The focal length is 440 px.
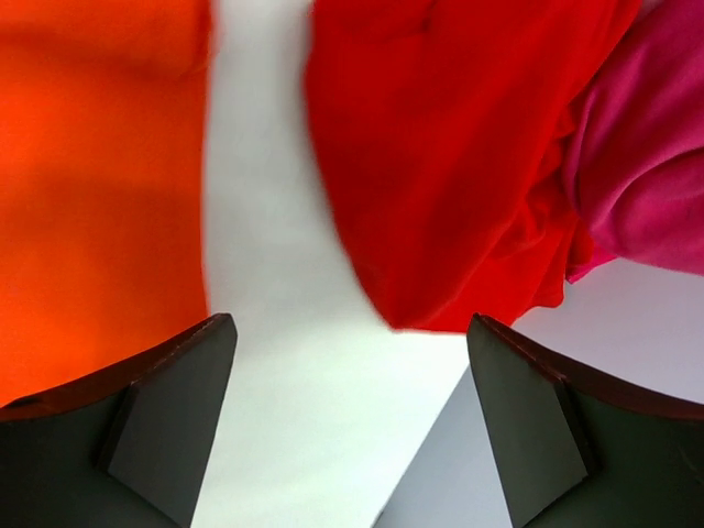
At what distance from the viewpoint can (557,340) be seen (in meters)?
0.36

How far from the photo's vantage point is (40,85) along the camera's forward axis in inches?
4.56

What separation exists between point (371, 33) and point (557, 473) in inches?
5.40

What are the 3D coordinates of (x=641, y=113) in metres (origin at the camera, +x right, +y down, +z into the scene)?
(0.120, -0.060, 0.174)

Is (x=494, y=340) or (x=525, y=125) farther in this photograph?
(x=525, y=125)

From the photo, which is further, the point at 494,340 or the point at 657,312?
the point at 657,312

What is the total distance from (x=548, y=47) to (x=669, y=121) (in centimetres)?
7.5

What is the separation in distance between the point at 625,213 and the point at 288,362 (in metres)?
0.18

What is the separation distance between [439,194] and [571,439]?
0.11m

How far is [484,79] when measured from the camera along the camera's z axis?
138mm

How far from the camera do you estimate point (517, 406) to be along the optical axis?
0.10m

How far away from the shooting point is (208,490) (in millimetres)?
239

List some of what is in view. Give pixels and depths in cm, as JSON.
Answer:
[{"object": "red shirt", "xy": [462, 165], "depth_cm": 15.8}]

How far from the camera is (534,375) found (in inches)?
3.62

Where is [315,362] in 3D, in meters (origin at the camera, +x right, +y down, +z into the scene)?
(-0.018, 0.055, 0.236)

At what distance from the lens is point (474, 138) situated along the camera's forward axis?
15.0 cm

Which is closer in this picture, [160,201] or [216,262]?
[160,201]

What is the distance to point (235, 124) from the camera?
5.94 inches
